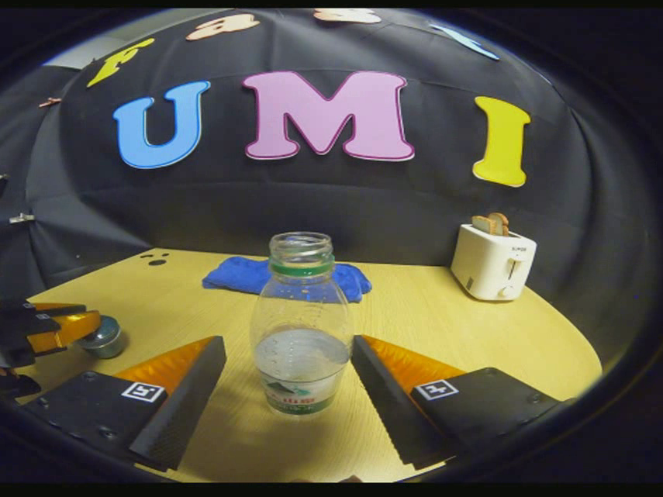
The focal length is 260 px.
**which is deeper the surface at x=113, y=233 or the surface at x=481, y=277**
The surface at x=113, y=233.

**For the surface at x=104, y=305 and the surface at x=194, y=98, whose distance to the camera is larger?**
The surface at x=194, y=98.

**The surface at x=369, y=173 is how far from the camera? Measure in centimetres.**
Around 53.2 centimeters.

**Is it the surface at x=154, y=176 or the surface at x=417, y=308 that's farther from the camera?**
The surface at x=154, y=176.

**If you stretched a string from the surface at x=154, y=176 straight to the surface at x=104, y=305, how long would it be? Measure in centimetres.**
Around 42.5 centimeters.

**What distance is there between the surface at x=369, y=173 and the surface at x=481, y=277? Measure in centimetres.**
Around 34.8 centimeters.

